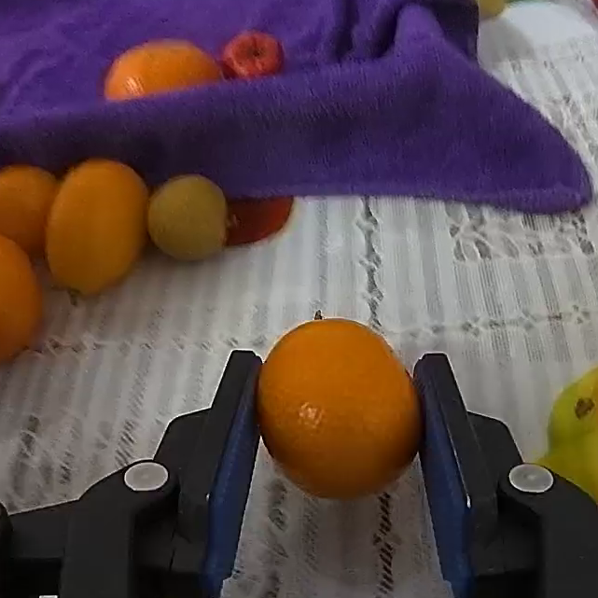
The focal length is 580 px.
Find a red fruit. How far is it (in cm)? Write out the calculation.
Position in the image: (252, 53)
Endpoints: (221, 55), (283, 55)
Apparent size = 283 − 221 = 62 px
Real size ≈ 2.3 cm
Depth = focal length × real size / apparent size = 580 × 2.3 / 62 = 21.5 cm
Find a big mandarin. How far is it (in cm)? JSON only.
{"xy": [335, 398], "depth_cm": 9.8}
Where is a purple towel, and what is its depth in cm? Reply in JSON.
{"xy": [382, 100], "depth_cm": 16.0}
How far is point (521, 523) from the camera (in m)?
0.071
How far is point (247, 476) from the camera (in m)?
0.091
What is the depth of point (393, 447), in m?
0.098
